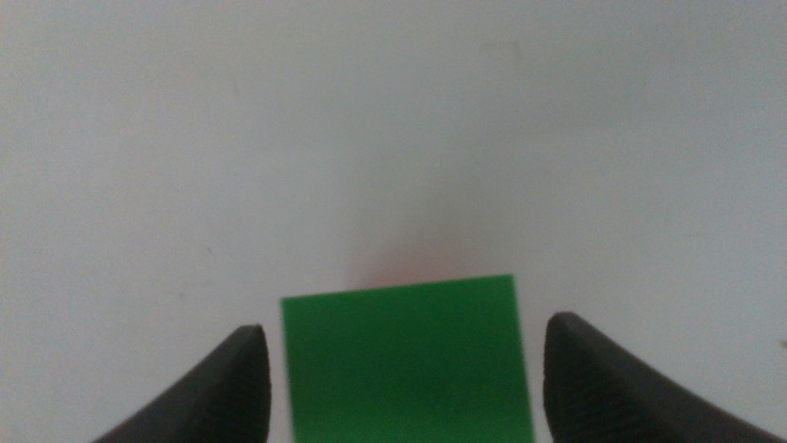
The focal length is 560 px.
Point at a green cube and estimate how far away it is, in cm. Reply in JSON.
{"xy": [406, 361], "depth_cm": 12.4}
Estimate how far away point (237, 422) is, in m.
0.097
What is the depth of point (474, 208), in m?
0.215
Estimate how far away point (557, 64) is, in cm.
22.0
